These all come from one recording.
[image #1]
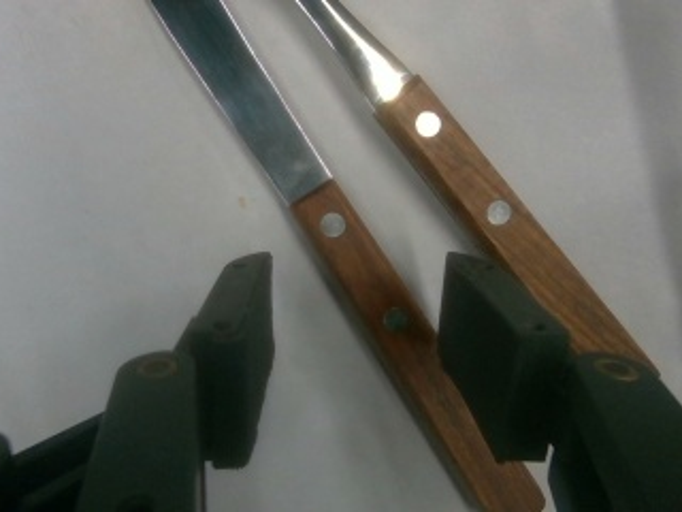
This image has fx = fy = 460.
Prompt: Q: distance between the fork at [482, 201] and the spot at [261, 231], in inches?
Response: 2.2 in

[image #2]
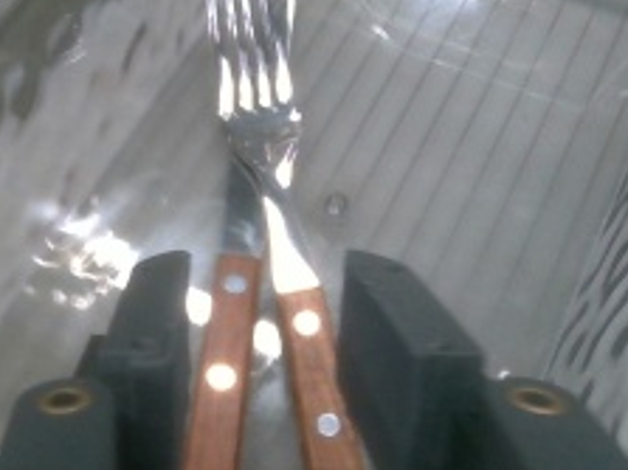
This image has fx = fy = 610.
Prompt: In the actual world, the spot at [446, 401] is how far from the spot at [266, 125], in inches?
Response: 5.7 in

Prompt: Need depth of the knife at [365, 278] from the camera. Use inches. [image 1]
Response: 4.5 in

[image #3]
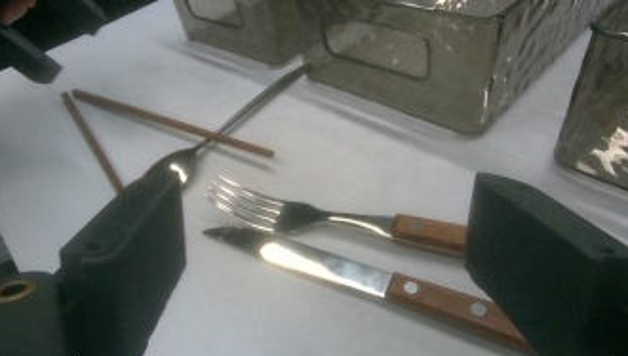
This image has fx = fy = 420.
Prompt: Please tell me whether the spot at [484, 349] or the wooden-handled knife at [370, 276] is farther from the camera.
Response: the wooden-handled knife at [370, 276]

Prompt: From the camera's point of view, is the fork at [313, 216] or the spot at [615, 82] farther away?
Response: the fork at [313, 216]

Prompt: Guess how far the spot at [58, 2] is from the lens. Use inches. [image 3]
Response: 11.8 in

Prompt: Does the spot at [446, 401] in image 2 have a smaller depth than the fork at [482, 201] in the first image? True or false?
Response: true

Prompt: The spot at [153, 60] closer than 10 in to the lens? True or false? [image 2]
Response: true

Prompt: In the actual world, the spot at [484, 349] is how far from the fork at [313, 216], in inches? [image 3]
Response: 4.0 in

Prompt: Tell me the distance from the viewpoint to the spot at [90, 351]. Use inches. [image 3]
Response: 2.6 in

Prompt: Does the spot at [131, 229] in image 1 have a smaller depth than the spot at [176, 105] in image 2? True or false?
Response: true

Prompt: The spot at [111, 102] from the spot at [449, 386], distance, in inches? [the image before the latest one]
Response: 5.8 in

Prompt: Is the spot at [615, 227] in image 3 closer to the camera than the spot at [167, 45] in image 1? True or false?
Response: false

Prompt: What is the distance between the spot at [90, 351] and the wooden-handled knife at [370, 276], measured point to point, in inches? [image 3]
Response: 5.7 in

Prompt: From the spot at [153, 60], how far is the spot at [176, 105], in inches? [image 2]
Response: 0.7 in

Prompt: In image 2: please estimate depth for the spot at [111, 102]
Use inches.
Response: 7.2 in

